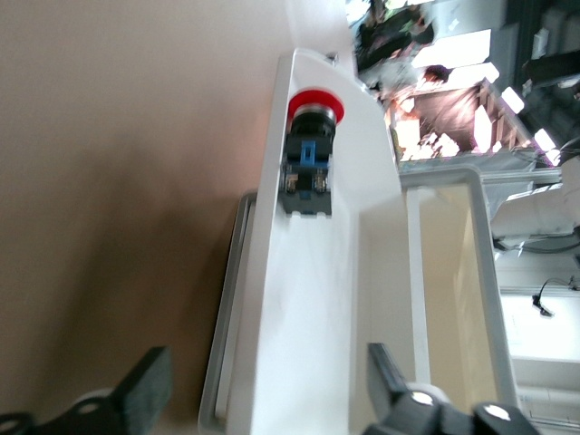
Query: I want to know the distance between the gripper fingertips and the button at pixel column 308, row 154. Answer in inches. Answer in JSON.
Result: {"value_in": 4.8}
